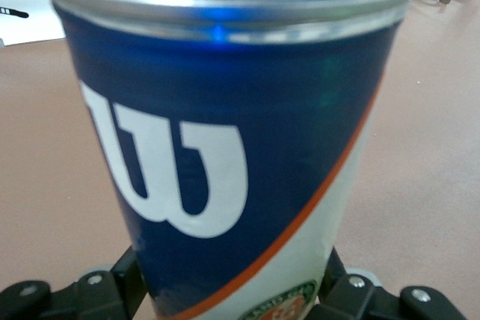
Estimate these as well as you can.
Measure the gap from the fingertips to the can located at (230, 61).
The fingertips are 12.5cm from the can located at (230, 61).
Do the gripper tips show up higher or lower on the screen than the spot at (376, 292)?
The gripper tips are higher in the image.
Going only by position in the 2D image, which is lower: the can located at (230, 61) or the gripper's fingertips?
In the 2D image, the gripper's fingertips appear lower than the can located at (230, 61).
